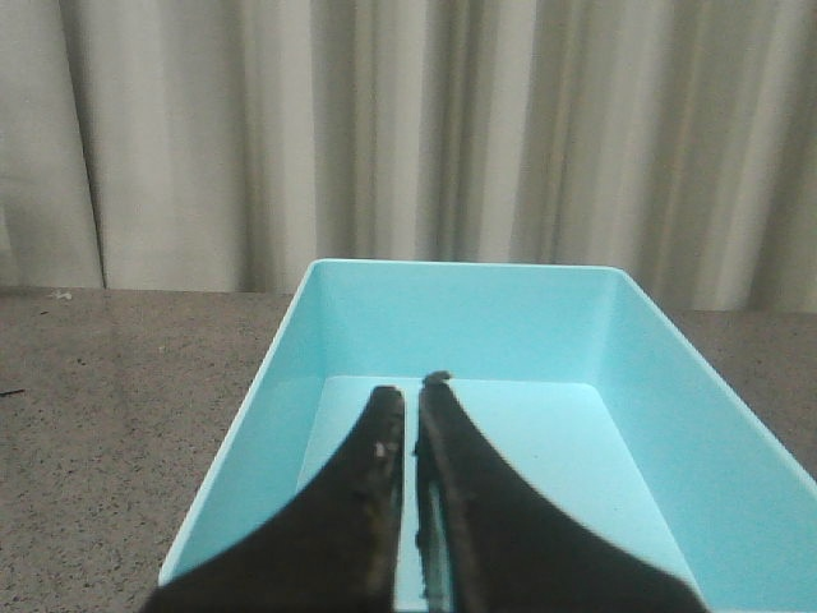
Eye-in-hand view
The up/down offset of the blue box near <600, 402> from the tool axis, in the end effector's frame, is 7 in down.
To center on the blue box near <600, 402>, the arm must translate right.
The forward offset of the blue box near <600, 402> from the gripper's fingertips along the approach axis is 13 in.
